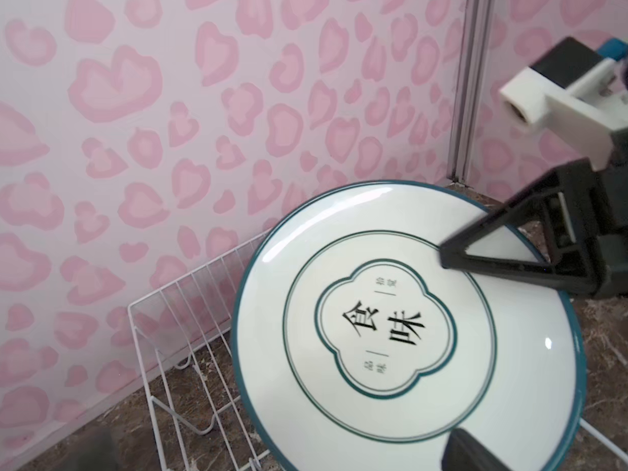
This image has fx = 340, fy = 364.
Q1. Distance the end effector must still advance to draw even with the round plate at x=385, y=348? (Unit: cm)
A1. 10.5 centimeters

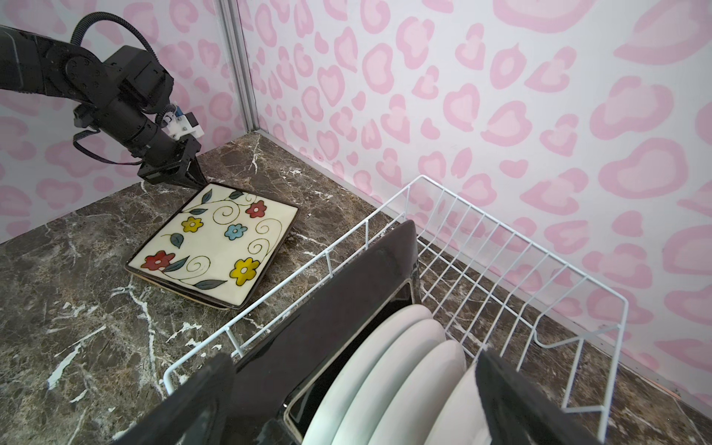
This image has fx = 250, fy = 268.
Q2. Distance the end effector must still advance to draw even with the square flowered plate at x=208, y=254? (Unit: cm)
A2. 28.4 centimeters

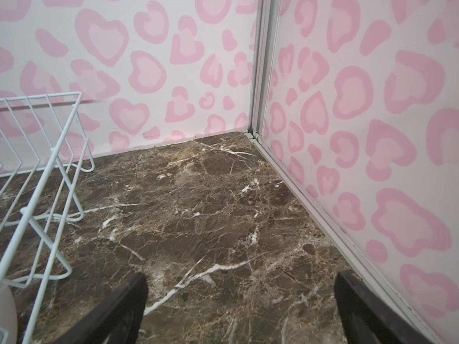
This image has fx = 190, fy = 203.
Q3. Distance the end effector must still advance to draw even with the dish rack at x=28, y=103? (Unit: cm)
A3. 27.0 centimeters

